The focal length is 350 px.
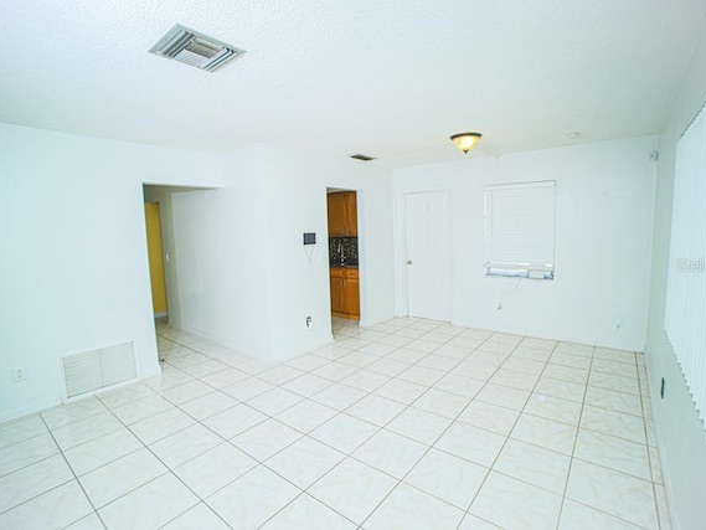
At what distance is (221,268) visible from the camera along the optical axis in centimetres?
445

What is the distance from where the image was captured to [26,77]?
6.64ft

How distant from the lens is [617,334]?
13.5 ft

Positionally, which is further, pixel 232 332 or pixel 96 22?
pixel 232 332

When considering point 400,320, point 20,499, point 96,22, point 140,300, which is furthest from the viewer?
point 400,320

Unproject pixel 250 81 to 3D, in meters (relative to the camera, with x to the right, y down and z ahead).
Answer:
(-0.63, -1.12, 2.15)

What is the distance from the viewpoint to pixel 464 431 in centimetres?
261

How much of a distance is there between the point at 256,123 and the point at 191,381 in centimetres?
261

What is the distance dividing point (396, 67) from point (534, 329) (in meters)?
3.93

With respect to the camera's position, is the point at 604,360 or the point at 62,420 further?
the point at 604,360

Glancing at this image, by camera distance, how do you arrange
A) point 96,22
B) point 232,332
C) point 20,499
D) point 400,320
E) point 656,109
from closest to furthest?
point 96,22 → point 20,499 → point 656,109 → point 232,332 → point 400,320

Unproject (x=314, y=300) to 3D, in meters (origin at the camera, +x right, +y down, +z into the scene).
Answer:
(-0.48, 0.45, 4.43)

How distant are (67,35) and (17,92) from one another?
1023 mm

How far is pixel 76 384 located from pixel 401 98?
3788 millimetres

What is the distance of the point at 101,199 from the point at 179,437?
7.66 ft

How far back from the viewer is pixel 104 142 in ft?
11.0

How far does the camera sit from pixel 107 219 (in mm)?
3428

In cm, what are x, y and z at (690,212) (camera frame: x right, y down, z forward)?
(173, -27, 180)

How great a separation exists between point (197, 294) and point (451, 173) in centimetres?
401

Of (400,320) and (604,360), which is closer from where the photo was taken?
(604,360)

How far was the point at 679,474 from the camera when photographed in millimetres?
1745

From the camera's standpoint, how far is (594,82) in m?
2.32

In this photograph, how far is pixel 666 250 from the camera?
2662mm
